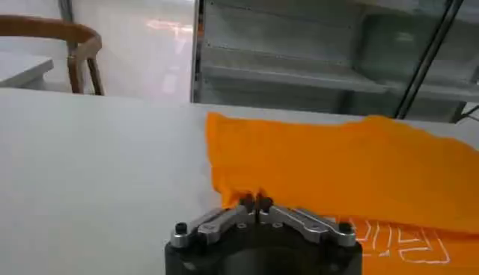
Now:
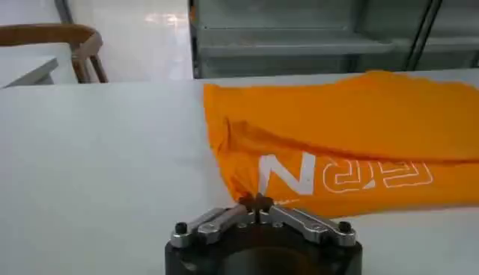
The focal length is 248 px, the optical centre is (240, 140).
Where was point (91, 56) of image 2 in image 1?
[89, 58]
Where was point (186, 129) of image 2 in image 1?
[187, 162]
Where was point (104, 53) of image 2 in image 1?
[102, 55]
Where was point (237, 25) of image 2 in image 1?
[240, 47]
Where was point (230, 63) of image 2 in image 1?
[228, 82]
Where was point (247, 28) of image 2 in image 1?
[249, 51]
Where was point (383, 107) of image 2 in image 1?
[386, 158]
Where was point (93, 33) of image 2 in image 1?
[93, 35]
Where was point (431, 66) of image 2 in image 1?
[419, 109]
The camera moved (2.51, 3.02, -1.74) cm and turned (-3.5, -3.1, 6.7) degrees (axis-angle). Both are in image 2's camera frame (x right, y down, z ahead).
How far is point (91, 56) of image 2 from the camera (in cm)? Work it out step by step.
Match in image 1: (89, 58)
Lens distortion: small
Corrected for the turn = (89, 58) rotated by (3.5, 3.1, -6.7) degrees = (95, 61)
Disparity in y = 61 - 56 = 5 px, too small to triangulate
Depth ~ 110.9 cm
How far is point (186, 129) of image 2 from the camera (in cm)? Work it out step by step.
Match in image 1: (187, 162)
Lens distortion: small
Corrected for the turn = (187, 162) rotated by (3.5, 3.1, -6.7) degrees = (203, 152)
Disparity in y = 152 - 129 = 23 px
Pixels from centre = 152 - 140 = 12 px
Depth = (focal length * move down - pixels from centre * move ahead) / disparity = (248 * 3.02 - 12 * (-1.74)) / 23 = (748.96 - (-20.88)) / 23 = 769.84 / 23 = 33.5 cm
